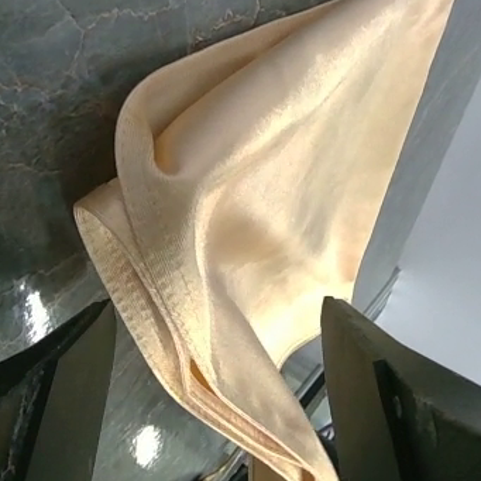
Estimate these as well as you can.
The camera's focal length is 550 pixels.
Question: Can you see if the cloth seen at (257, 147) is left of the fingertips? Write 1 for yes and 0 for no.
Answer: 0

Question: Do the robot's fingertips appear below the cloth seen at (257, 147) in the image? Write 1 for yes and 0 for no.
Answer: 1

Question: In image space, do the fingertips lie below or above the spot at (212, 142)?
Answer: below

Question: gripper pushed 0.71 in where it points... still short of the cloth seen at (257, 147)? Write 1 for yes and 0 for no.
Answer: 1

